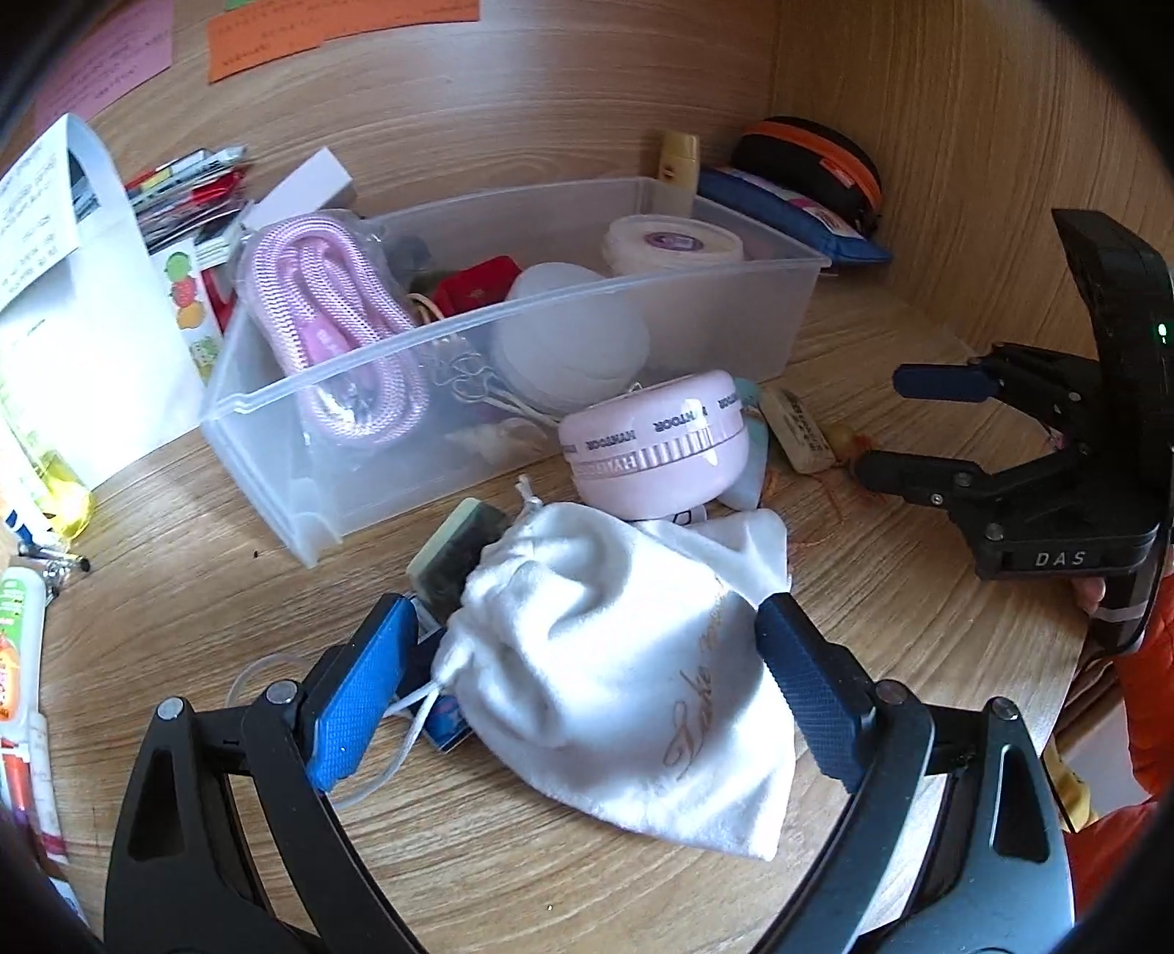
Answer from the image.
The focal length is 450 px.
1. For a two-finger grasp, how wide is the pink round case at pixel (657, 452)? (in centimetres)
roughly 3.8 cm
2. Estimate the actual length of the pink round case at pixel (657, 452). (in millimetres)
56 mm or so.
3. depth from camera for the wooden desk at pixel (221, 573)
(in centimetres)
The depth is 14.2 cm.
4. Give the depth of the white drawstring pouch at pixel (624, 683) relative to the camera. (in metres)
Close to 0.091 m.
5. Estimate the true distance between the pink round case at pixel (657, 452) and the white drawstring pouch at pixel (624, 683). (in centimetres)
Approximately 6.2 cm.
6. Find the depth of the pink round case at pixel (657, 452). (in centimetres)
Approximately 12.4 cm.
